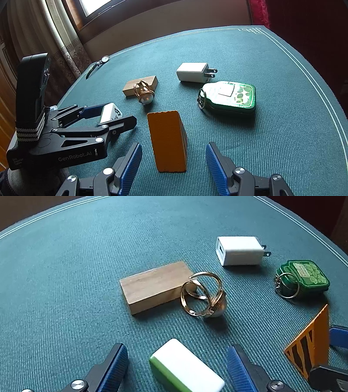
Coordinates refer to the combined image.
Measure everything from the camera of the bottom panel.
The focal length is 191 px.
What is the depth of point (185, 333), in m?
0.136
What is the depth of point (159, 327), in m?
0.139
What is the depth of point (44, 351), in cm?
11.7
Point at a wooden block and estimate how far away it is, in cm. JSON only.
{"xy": [153, 286], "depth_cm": 14.6}
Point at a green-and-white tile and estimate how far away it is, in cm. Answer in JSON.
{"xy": [187, 379], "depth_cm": 8.7}
